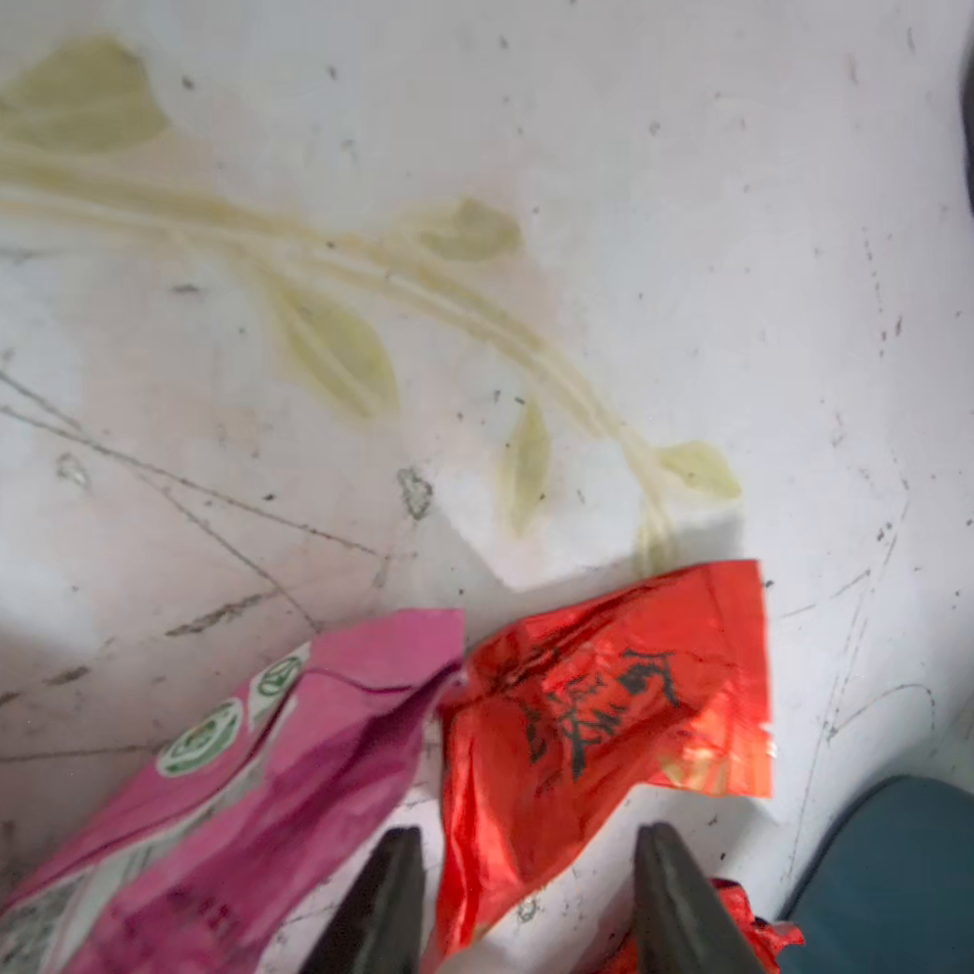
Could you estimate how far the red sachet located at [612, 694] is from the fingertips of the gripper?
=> 0.049 metres.
